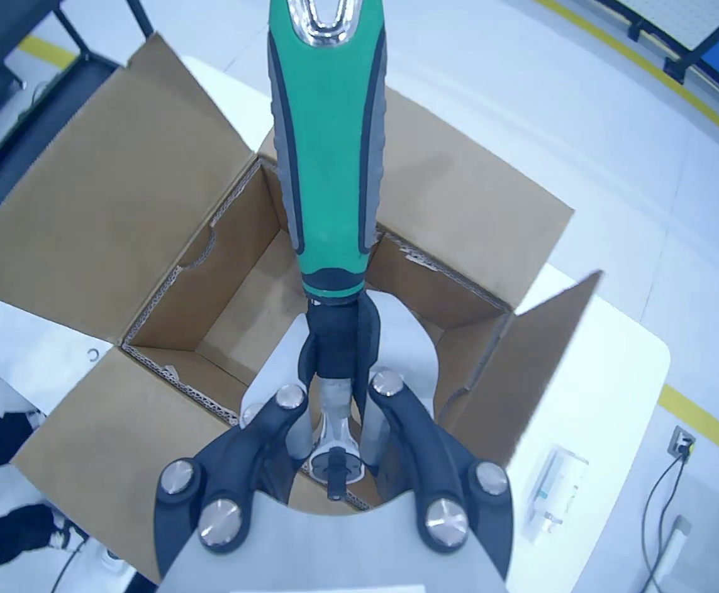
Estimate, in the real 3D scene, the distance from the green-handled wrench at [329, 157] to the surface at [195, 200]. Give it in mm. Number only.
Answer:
261
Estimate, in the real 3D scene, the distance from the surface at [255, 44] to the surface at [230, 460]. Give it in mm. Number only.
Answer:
1754
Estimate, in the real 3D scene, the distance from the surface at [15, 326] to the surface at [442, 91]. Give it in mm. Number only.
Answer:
1626
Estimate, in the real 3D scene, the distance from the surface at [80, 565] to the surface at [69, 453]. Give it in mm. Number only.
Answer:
708
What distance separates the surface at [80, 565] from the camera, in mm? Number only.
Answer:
584
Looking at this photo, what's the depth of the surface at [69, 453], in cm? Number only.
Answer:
22
